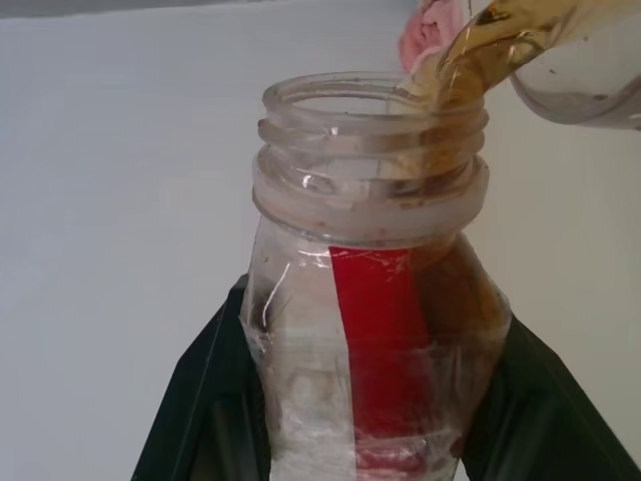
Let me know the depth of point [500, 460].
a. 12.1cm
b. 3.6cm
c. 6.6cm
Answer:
c
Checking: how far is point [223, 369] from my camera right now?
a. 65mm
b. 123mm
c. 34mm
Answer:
a
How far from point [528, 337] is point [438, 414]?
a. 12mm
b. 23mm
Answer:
b
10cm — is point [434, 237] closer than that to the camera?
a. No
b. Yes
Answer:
b
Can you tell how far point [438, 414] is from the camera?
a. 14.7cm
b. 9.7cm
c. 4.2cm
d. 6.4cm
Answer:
d
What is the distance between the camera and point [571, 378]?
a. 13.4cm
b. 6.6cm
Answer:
b
